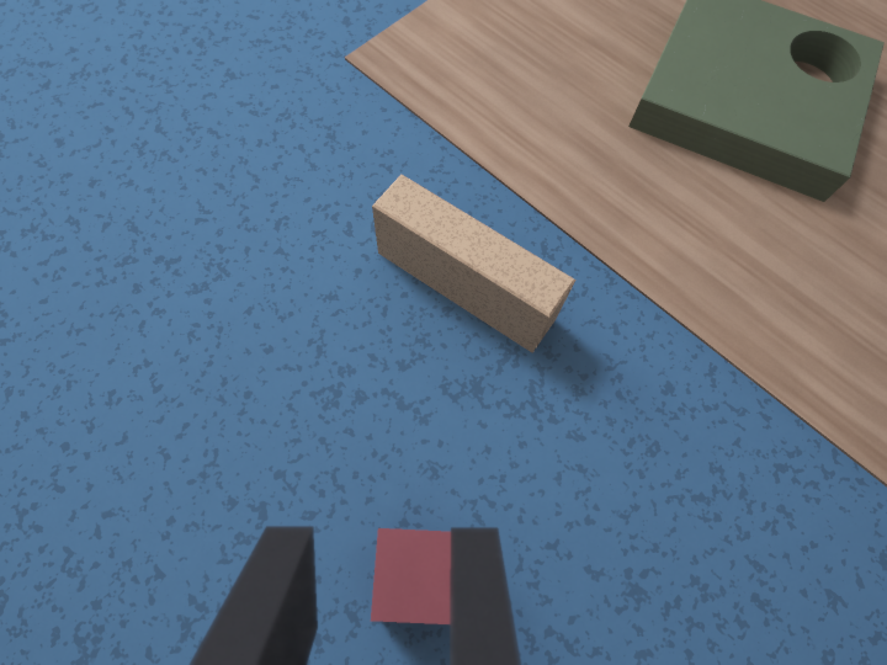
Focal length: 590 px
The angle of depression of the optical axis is 67 degrees.
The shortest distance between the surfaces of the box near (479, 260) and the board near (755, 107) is 105 mm.
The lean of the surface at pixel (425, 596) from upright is 90 degrees.
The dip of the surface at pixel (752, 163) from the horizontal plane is 90 degrees.
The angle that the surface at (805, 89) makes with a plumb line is 90 degrees.
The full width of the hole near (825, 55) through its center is 33 mm.
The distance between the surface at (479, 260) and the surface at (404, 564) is 102 mm.
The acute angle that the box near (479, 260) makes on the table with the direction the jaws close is 35 degrees.
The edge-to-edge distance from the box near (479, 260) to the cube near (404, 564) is 75 mm.
